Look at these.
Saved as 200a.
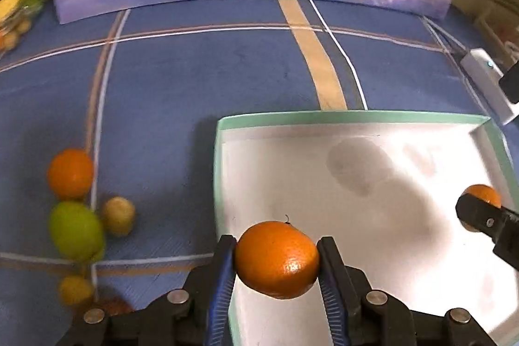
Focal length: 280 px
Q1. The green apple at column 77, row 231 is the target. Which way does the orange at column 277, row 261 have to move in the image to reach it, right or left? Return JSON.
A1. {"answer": "left"}

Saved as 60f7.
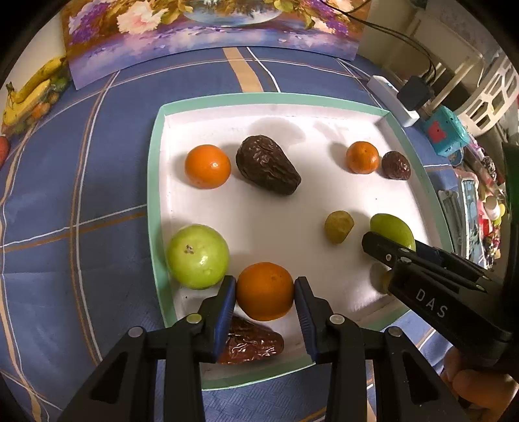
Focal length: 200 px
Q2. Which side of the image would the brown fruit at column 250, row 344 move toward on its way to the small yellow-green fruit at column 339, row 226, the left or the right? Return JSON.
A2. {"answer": "right"}

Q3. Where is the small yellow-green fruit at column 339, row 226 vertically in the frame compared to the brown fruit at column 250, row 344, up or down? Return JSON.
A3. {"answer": "up"}

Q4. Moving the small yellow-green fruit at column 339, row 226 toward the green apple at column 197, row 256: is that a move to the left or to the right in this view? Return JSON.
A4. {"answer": "left"}

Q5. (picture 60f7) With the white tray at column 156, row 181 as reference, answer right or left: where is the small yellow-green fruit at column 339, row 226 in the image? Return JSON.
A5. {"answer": "right"}

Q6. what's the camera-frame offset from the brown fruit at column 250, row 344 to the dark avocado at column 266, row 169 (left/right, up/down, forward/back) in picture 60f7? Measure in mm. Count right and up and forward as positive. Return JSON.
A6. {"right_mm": 11, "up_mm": 114, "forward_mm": 34}

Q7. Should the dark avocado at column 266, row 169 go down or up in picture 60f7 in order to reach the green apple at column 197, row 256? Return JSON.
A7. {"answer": "down"}

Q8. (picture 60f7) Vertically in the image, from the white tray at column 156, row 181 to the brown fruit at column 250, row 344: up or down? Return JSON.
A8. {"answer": "down"}

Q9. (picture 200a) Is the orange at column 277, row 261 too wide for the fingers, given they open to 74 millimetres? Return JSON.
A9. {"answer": false}

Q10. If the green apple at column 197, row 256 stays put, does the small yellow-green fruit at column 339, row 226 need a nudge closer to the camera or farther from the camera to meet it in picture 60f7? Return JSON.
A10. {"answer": "closer"}

